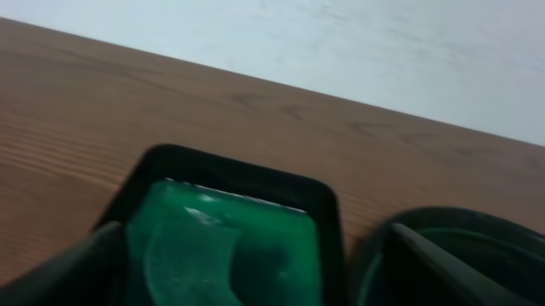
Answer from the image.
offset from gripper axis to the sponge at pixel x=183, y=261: 5.1 centimetres to the left, then 11.8 centimetres down
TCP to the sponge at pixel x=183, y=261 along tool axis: 9.6 centimetres
